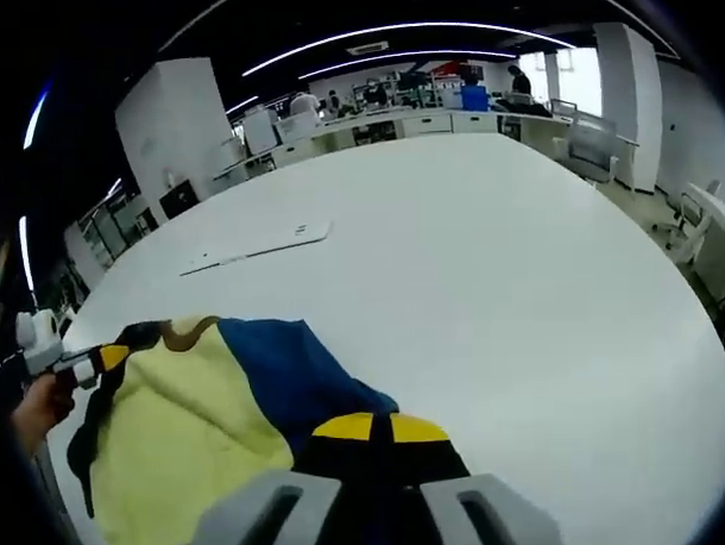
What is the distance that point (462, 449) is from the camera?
97 millimetres

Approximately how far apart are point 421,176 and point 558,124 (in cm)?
248.1

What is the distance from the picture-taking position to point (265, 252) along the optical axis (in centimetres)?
32.3

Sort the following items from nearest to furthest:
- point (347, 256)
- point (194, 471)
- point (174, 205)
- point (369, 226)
1. point (194, 471)
2. point (347, 256)
3. point (369, 226)
4. point (174, 205)

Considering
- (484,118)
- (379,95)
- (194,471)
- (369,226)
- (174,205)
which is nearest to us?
(194,471)

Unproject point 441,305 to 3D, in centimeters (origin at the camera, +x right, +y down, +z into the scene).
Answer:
(5.9, 2.4, 17.9)

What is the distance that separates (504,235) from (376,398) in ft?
0.68

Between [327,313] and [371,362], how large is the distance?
0.06 metres

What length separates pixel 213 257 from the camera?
369 millimetres

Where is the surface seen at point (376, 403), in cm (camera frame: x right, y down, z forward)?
(0.6, 6.5, 11.2)

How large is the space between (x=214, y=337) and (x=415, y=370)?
0.15 m

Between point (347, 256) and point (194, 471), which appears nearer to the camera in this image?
point (194, 471)

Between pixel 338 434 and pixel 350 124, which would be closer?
pixel 338 434

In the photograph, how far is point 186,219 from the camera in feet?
2.61

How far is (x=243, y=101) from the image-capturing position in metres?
4.52

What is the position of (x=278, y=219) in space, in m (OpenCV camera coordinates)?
(-0.143, -0.092, 0.406)

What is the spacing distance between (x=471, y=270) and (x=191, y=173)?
2.85 m

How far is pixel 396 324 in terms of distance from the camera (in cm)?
17.6

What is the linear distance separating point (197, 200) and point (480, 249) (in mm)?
2780

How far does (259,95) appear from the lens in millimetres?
4619

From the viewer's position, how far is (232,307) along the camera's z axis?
24.5 centimetres

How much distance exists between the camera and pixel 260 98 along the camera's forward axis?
4674mm

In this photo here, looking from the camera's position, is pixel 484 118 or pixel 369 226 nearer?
pixel 369 226
